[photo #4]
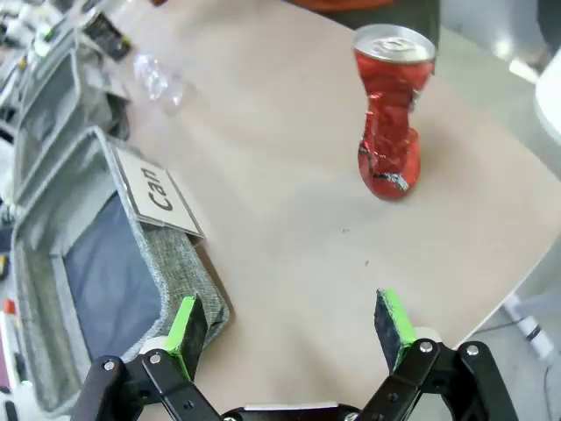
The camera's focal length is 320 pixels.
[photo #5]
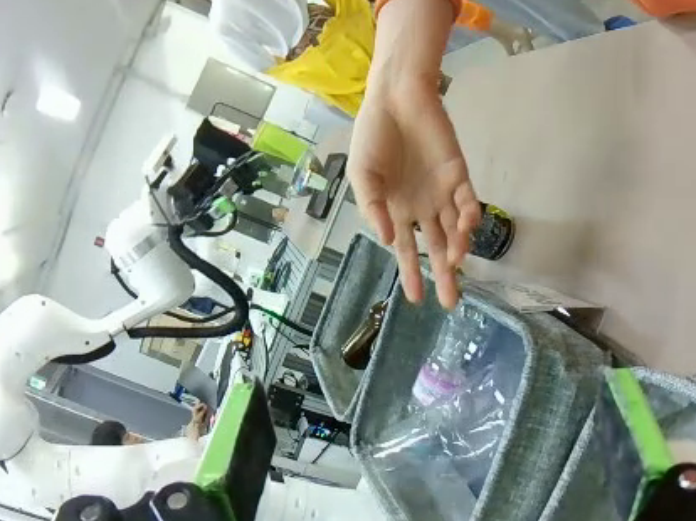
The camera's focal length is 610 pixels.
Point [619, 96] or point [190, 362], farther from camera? Point [190, 362]
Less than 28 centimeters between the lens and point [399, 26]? No
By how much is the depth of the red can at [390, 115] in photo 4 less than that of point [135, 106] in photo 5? 505.5 centimeters
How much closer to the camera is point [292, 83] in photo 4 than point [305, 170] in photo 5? 250.4 centimeters
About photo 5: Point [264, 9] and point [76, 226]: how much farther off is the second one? ~277.6 centimeters
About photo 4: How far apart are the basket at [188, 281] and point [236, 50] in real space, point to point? ~34.1 centimeters
